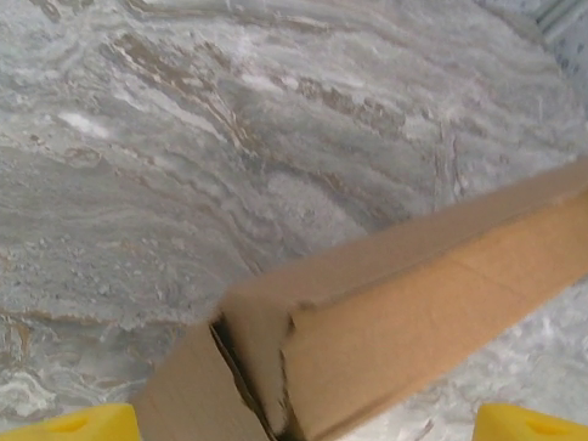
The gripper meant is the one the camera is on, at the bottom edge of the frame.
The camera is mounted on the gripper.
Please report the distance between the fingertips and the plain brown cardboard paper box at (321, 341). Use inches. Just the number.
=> 2.0
